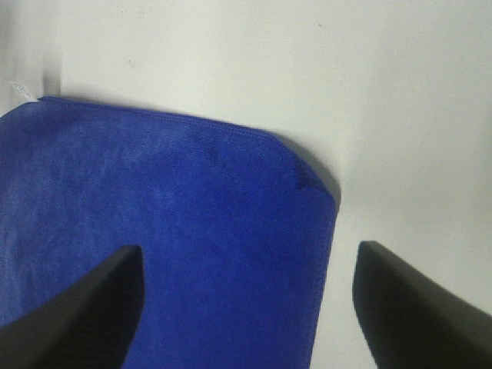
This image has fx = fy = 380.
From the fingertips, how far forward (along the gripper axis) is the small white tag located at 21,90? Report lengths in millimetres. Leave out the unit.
250
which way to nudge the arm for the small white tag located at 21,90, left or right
left
